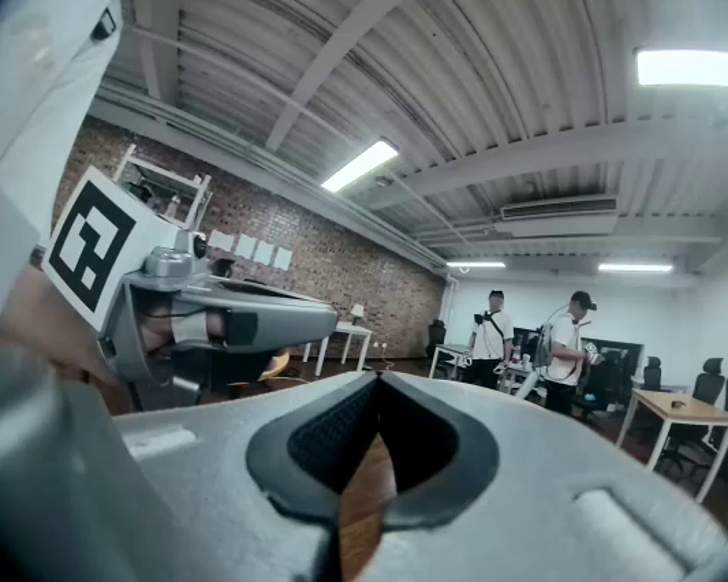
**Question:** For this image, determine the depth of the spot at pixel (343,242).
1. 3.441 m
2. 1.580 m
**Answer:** 1

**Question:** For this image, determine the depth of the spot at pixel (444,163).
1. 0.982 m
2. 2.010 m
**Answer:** 2

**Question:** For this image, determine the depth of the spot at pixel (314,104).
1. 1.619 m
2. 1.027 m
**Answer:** 1

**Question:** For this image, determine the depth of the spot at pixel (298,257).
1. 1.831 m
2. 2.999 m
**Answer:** 2

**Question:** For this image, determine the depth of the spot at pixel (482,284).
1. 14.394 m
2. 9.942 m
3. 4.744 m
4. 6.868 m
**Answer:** 3

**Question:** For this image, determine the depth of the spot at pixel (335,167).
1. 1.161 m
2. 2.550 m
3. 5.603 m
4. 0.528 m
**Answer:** 2

